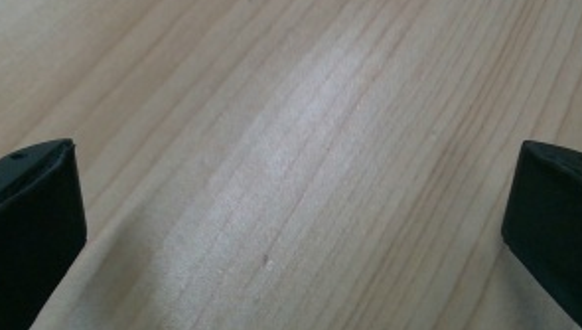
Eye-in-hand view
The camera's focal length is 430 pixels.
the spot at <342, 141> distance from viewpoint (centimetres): 11.9
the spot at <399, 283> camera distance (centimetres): 10.4
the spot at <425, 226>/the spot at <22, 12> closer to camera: spot at <425, 226>
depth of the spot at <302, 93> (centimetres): 12.5
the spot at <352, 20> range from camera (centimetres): 13.6
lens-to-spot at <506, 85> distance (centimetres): 12.7
